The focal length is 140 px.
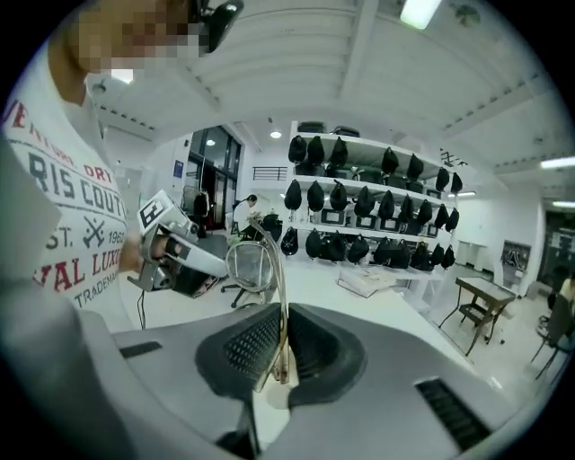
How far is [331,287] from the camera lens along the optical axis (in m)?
0.617

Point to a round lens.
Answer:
(249, 265)

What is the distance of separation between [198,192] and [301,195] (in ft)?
12.935

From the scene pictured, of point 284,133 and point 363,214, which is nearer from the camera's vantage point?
point 363,214

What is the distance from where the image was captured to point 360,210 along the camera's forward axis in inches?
40.80

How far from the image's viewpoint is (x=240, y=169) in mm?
5836

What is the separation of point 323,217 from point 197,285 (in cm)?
122.6

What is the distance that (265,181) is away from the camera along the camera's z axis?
19.870 ft

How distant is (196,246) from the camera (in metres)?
0.167

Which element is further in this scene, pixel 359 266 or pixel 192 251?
pixel 359 266

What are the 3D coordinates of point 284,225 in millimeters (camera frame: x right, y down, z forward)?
(-23, -79, 1178)

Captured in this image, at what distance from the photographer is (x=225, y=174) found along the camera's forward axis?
16.911 ft

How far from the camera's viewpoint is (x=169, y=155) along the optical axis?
2.384m

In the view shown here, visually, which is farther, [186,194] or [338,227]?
[186,194]

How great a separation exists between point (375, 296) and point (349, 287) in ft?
0.425

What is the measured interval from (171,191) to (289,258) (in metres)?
3.426

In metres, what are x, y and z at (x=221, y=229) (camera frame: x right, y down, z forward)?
(-2.573, -0.180, 5.025)

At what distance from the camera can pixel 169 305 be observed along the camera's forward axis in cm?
115.1
